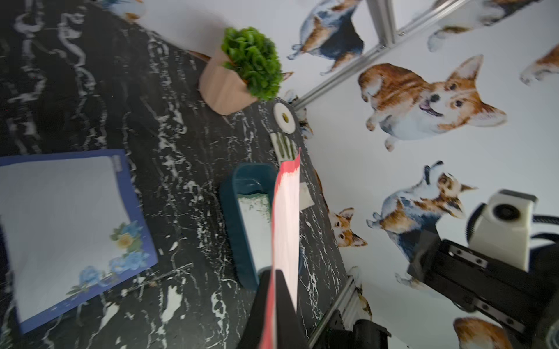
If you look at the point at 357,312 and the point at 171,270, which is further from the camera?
the point at 357,312

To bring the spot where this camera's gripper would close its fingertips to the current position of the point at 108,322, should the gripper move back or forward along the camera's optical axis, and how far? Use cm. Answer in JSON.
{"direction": "forward", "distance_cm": 13.0}

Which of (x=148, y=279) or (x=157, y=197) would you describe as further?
(x=157, y=197)

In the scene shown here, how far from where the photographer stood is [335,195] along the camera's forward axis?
83.2cm

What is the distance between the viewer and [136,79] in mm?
350

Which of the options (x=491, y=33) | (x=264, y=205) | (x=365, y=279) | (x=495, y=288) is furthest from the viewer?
(x=365, y=279)

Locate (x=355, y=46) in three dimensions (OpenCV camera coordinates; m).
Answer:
(0.287, -0.409, 0.684)

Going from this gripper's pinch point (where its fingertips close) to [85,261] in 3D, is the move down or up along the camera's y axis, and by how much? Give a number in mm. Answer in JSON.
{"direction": "down", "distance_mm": 47}

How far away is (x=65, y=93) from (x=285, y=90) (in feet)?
2.202

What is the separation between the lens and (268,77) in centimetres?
39.3

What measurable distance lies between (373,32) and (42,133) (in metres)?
0.831

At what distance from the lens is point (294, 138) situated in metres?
0.783

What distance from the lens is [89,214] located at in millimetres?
240

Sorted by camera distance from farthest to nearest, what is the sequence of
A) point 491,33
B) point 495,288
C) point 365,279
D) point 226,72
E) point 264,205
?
point 365,279 > point 491,33 > point 264,205 > point 226,72 > point 495,288

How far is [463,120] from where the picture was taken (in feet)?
1.966

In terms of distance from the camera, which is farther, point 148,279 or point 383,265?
point 383,265

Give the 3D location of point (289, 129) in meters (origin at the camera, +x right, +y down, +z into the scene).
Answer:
(0.063, -0.149, 0.751)

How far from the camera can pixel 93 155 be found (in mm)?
263

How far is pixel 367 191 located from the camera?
757mm

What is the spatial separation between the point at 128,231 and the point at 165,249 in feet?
0.186

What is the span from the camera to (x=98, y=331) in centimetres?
21.8

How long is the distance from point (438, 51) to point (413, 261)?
708 millimetres

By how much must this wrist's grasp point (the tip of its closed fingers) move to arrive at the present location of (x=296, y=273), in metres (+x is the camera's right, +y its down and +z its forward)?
(0.015, 0.014, 0.036)

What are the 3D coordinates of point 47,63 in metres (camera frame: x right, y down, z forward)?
(-0.302, -0.134, 0.259)

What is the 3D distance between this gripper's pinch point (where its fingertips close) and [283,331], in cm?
3.6

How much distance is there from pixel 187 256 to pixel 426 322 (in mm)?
801

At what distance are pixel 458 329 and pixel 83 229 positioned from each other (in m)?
0.958
